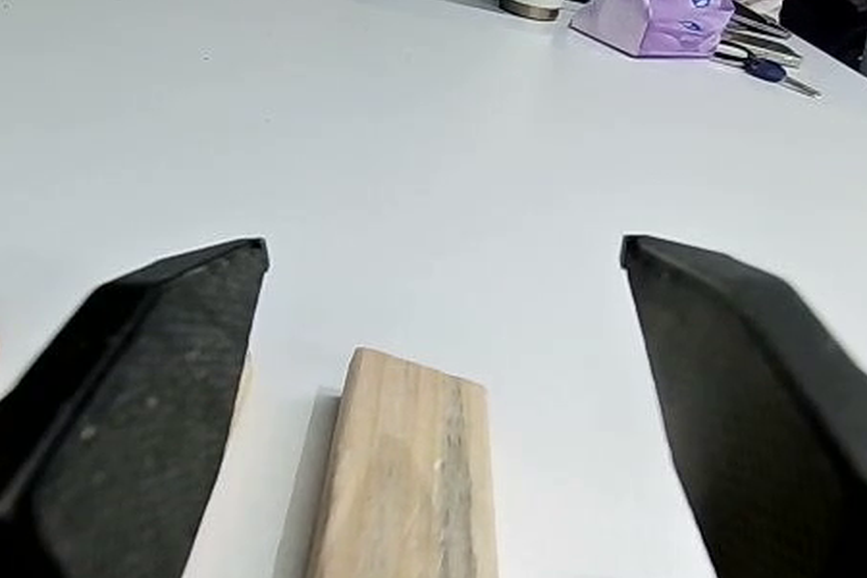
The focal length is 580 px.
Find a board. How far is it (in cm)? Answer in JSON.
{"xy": [401, 575], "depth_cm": 11.0}
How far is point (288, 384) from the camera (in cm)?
15.5
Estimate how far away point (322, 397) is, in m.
0.15
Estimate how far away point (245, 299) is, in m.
0.09
